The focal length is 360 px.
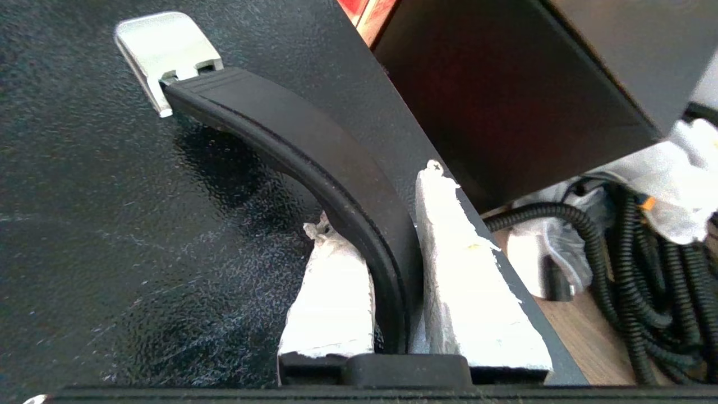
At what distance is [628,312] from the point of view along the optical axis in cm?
50.2

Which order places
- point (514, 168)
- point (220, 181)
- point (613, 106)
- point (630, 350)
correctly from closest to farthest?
1. point (220, 181)
2. point (613, 106)
3. point (514, 168)
4. point (630, 350)

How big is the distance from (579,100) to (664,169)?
318 mm

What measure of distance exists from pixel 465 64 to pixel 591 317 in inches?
17.02

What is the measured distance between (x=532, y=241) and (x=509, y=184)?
16.4cm

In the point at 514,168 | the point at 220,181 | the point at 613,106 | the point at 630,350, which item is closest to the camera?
the point at 220,181

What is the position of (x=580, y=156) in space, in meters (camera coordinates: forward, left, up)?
(0.325, -0.203, 0.045)

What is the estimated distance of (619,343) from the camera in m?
0.534

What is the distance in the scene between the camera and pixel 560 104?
0.310m

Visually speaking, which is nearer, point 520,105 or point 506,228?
point 520,105

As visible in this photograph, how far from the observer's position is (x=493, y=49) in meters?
0.318

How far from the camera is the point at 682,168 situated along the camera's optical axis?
1.618ft

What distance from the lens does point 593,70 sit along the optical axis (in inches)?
11.18

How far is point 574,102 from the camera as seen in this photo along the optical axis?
0.303m

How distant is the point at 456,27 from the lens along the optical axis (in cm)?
32.5

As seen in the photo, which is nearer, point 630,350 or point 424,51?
point 424,51

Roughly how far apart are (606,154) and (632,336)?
1.121 feet

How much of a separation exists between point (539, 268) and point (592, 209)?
12.1 centimetres

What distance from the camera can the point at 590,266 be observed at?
1.688 feet

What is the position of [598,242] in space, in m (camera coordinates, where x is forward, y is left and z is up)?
(0.512, -0.346, -0.053)

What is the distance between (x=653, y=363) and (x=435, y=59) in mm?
527

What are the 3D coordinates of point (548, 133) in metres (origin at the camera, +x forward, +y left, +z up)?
(0.332, -0.177, 0.067)

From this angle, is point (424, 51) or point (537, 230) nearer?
point (424, 51)
